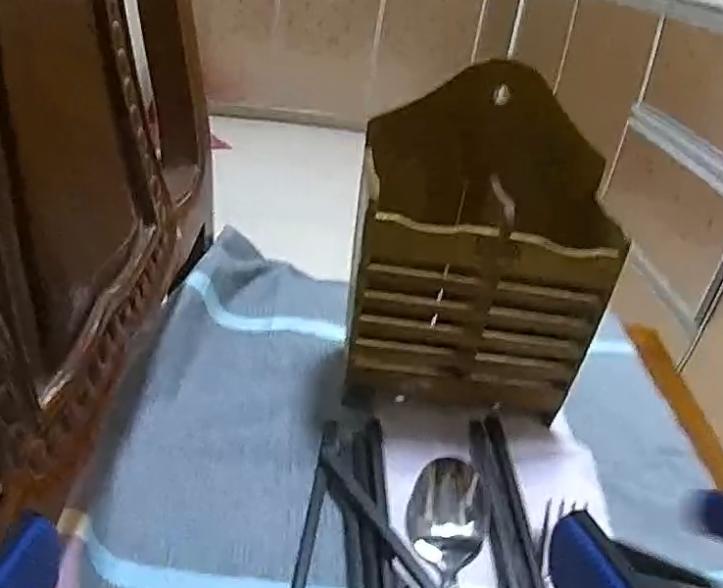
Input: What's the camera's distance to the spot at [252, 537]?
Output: around 26.6 cm
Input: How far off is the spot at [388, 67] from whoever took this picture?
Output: around 215.1 cm
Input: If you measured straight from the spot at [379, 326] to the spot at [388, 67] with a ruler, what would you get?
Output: around 202.3 cm
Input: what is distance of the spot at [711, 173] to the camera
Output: around 81.5 cm
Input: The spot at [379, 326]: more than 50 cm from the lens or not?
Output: no
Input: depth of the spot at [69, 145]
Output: around 21.1 cm
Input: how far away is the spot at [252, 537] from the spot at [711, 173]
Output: around 87.0 cm
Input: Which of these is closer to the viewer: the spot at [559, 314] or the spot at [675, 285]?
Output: the spot at [559, 314]
